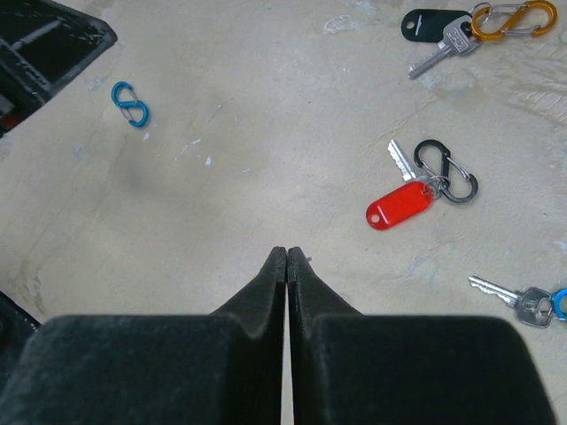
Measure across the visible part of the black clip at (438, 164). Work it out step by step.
Actual span ≈ 5.2 cm
Endpoints: (419, 144), (471, 199)
Apparent span = √((471 - 419)² + (199 - 144)²) = 76 px
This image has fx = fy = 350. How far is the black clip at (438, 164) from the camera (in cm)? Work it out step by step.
Distance = focal length × actual span / apparent span = 350 × 5.2 / 76 = 23.9 cm
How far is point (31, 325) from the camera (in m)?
0.357
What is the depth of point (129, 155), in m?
0.327
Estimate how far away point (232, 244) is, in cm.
29.2
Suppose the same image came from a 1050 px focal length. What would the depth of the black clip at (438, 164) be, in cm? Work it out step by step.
Distance = focal length × actual span / apparent span = 1050 × 5.2 / 76 = 71.8 cm
